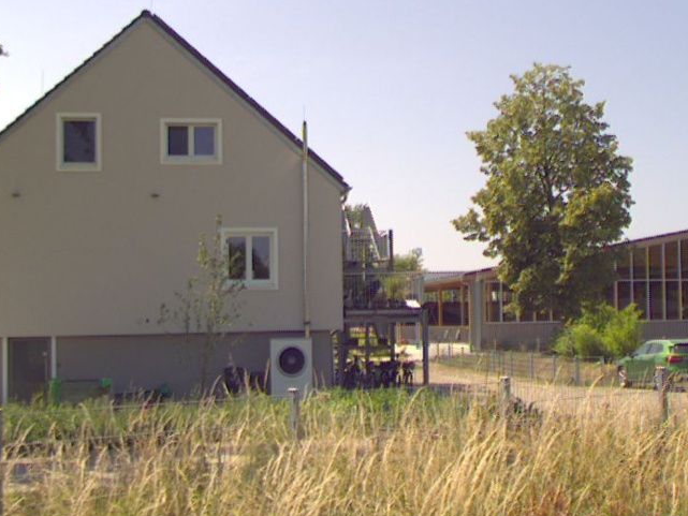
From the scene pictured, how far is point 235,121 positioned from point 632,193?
103 feet

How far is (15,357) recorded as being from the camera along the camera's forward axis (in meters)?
28.7

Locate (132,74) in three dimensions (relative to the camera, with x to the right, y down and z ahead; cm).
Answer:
(-580, -486, 2919)

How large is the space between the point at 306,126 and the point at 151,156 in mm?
4309

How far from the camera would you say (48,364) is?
28.8m

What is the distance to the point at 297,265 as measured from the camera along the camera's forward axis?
29.6 m

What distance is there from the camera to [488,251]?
56047 mm

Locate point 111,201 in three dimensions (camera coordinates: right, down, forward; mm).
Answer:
(-6356, -1488, 28924)

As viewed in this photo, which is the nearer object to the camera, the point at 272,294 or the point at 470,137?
the point at 272,294

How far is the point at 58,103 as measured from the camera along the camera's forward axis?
28852mm

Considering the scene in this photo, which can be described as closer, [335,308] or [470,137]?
[335,308]

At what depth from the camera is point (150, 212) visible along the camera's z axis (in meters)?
29.1

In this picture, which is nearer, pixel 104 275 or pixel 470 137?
pixel 104 275

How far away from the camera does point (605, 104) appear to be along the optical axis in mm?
55229

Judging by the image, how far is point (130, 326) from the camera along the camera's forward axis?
94.6 feet

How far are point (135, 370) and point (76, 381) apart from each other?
1.63 m

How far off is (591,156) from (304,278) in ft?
94.2

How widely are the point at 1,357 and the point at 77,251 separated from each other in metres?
3.47

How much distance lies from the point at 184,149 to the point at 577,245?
1077 inches

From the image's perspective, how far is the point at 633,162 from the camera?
5456cm

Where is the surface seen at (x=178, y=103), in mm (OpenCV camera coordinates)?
(-4569, -4103, 29323)
